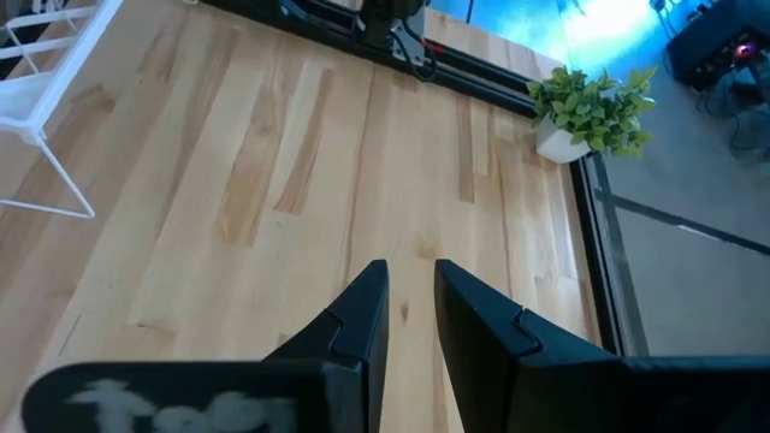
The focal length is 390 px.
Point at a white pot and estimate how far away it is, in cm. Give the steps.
Pixel: (562, 152)
Edges: (536, 131), (577, 158)
Apparent size = √((577 - 536)² + (158 - 131)²) = 49 px
True size ≈ 7.5 cm
Depth = focal length × true size / apparent size = 390 × 7.5 / 49 = 59.7 cm
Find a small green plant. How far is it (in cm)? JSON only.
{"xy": [594, 112], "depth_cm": 51.6}
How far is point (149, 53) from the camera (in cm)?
46.0
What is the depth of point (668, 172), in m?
2.31
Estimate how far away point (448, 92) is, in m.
0.62
